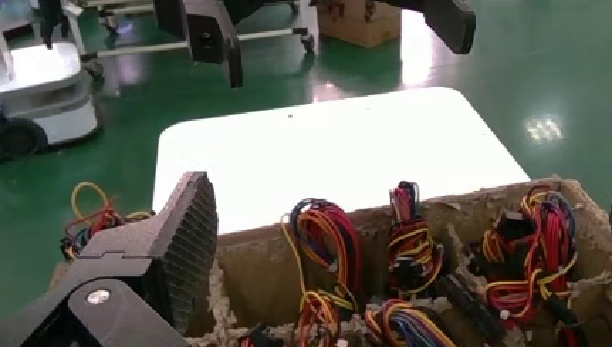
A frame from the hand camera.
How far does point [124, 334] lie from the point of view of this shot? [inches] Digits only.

3.7

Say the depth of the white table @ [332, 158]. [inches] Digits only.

39.6

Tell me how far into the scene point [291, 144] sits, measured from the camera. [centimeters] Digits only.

105.9

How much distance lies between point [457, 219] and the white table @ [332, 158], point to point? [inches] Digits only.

21.5

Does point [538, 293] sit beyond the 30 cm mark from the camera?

yes

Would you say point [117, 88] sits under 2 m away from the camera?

no

